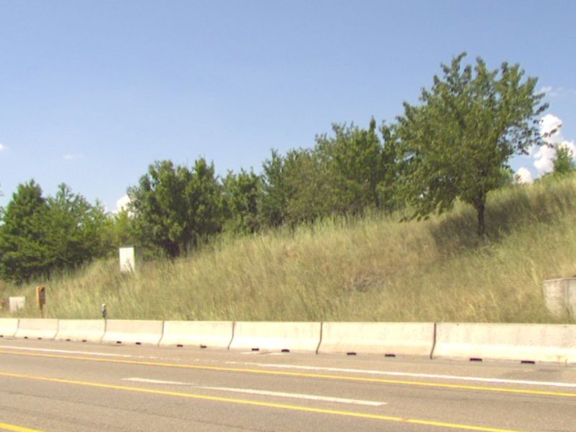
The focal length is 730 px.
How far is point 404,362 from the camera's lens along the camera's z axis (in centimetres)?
1732

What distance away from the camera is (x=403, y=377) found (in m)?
14.3

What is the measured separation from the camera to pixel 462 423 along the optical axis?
8709 mm

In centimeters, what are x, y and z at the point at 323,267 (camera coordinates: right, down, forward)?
(130, 186, 2677)

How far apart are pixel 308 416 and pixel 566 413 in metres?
3.32

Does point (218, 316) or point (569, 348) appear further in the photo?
point (218, 316)

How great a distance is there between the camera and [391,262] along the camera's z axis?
25.1 m

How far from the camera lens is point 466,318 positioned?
19.1 metres

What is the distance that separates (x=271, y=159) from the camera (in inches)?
2035

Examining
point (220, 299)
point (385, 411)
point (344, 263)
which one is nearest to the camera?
point (385, 411)

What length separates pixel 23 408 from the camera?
34.8ft

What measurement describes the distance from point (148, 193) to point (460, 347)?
23503 millimetres

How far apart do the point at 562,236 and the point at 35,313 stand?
26299mm

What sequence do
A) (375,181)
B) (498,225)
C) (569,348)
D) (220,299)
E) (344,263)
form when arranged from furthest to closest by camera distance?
(375,181) > (220,299) > (344,263) > (498,225) > (569,348)

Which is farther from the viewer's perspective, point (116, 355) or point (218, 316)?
point (218, 316)

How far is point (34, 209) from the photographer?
64716 millimetres

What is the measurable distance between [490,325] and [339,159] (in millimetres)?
17167

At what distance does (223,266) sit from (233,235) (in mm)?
21428

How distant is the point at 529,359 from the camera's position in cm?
1532

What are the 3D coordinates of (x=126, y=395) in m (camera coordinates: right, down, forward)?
(-2.69, 2.92, 11.93)

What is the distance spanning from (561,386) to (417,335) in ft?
17.5

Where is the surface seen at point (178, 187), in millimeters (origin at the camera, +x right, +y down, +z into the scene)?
(-5241, -1324, 35436)

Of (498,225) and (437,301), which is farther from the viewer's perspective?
(498,225)
